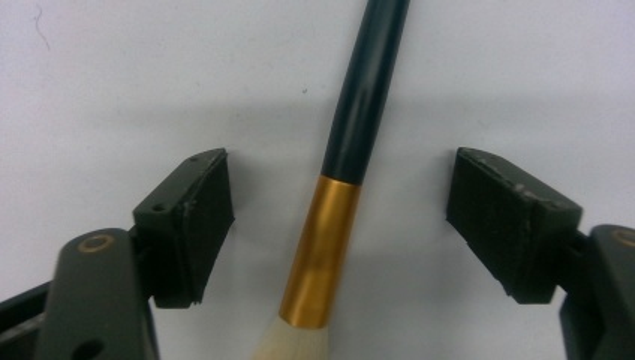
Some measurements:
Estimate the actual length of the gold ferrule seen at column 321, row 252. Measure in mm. 45 millimeters
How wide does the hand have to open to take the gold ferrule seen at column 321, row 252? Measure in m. 0.014 meters
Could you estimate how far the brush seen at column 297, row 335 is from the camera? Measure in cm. 9.7 centimeters
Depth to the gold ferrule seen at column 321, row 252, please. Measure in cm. 9.4 centimeters
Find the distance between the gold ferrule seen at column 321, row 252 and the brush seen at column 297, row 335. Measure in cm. 2.7 centimeters
